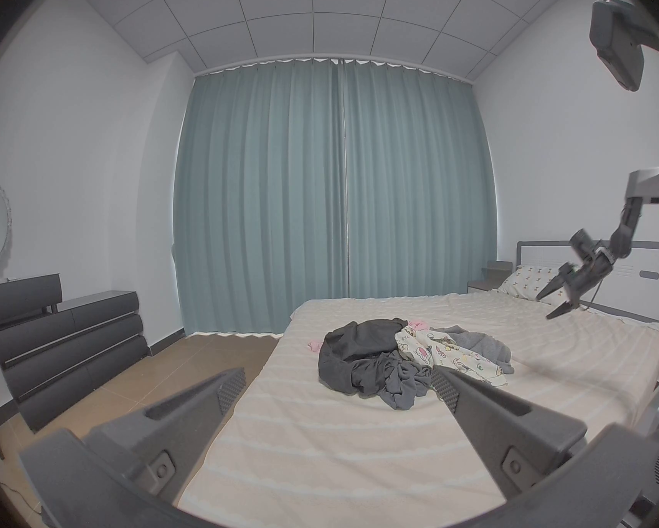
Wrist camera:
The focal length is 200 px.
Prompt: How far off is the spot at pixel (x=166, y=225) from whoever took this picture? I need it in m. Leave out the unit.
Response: 1.55

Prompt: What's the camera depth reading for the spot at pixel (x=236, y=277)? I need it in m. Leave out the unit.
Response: 1.75

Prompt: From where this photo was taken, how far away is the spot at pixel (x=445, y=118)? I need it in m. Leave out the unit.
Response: 1.66

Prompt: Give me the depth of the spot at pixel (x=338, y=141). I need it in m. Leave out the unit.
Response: 1.65

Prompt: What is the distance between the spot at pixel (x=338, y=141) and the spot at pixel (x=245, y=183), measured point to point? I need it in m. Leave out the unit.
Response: 0.92

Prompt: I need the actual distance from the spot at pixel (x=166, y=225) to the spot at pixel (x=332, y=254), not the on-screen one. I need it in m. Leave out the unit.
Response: 1.59

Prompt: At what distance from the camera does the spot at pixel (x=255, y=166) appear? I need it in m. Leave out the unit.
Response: 1.66

